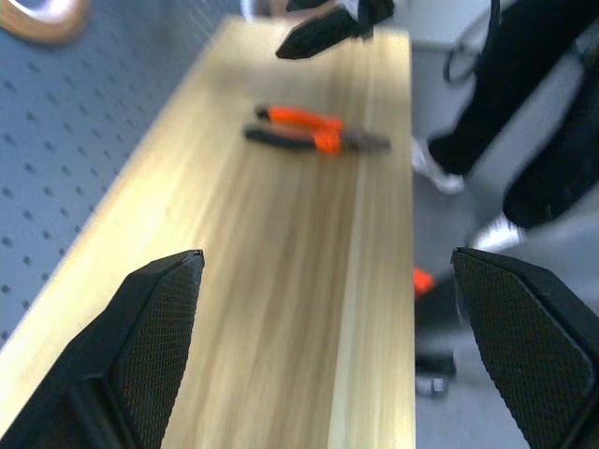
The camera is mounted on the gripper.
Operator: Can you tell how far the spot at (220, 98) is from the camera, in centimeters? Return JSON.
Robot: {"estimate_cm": 45.4}
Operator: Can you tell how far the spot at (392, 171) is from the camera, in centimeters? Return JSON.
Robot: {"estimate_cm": 38.2}
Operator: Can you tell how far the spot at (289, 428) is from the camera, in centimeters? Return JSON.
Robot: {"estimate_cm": 23.8}
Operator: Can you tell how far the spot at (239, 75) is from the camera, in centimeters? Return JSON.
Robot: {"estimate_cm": 48.7}
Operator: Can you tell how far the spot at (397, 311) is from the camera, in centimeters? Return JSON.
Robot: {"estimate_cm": 29.1}
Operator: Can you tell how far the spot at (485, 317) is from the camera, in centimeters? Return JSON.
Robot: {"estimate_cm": 8.8}
